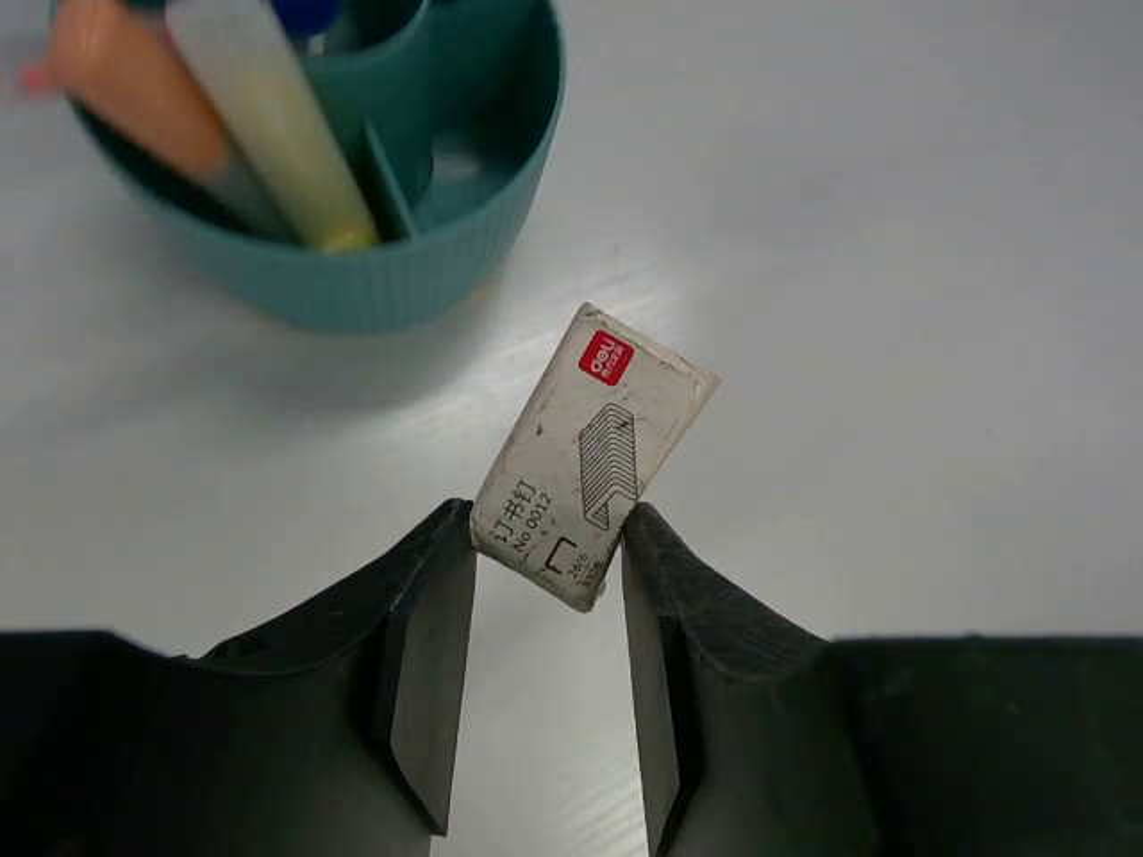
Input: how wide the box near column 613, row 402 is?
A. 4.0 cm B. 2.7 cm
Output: B.
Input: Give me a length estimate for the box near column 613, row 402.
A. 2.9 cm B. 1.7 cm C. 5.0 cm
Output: C.
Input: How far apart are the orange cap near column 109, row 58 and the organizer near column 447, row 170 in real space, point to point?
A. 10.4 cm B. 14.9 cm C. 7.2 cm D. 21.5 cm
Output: B.
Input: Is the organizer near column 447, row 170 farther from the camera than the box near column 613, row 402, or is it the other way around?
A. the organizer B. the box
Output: A.
